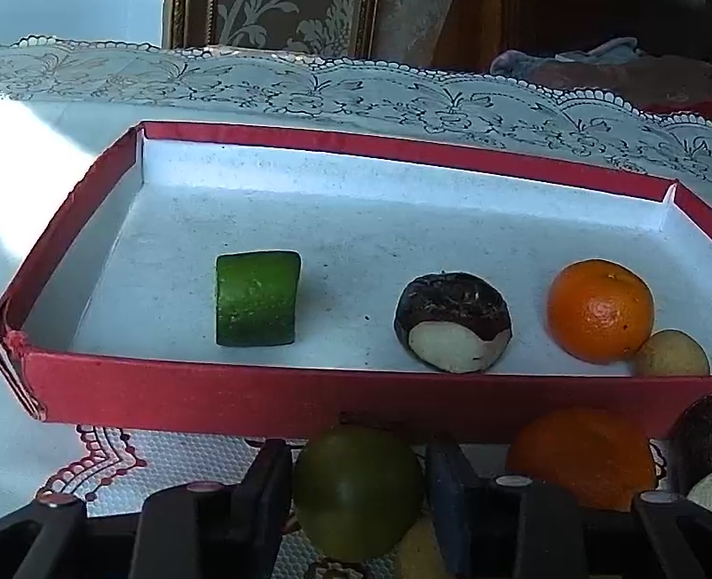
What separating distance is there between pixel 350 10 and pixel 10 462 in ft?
3.33

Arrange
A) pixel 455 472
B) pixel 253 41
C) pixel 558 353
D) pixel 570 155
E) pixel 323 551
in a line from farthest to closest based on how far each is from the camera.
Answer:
pixel 253 41 → pixel 570 155 → pixel 558 353 → pixel 323 551 → pixel 455 472

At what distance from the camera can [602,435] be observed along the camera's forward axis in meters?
0.17

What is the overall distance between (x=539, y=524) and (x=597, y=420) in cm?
9.9

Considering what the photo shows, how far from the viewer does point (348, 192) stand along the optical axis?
347mm

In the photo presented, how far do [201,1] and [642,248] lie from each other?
2.326 feet

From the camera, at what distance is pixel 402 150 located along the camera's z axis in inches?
13.57

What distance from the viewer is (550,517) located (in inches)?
3.51

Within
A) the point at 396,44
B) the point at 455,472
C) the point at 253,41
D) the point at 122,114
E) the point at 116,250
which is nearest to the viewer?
the point at 455,472

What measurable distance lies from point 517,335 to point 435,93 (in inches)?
14.83

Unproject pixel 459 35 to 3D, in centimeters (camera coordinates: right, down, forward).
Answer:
(20.5, -50.5, 124.3)

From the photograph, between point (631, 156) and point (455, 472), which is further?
point (631, 156)

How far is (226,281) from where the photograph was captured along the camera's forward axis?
21.2 centimetres

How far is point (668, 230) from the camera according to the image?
369 mm

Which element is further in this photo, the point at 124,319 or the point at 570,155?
the point at 570,155

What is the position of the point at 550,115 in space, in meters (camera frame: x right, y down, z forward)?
(0.183, -0.164, 0.591)

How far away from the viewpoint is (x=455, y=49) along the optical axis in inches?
49.58

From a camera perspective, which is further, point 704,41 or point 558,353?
point 704,41

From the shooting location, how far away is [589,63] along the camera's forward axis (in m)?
1.37

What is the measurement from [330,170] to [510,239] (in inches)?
3.91

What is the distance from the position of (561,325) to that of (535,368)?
19 mm

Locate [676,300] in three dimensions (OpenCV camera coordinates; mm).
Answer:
(160, 5, 306)

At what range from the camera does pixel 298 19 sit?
0.97 m
